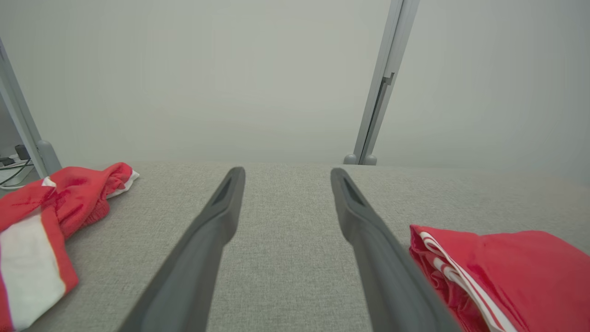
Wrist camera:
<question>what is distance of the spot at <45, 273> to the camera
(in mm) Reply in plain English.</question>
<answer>In this image, the depth of the spot at <45, 273> is roughly 177 mm.</answer>
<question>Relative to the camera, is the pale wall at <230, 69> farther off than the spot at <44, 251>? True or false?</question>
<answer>True.</answer>
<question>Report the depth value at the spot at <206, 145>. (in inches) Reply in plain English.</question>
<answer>The camera sees the spot at <206, 145> at a depth of 27.8 in.</answer>
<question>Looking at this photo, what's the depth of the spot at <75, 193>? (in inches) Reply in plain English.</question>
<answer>From the lens, the spot at <75, 193> is about 9.7 in away.</answer>
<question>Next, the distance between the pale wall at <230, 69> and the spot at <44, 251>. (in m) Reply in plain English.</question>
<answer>The direct distance between the pale wall at <230, 69> and the spot at <44, 251> works out to 0.521 m.</answer>
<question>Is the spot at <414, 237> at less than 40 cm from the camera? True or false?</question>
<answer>True.</answer>
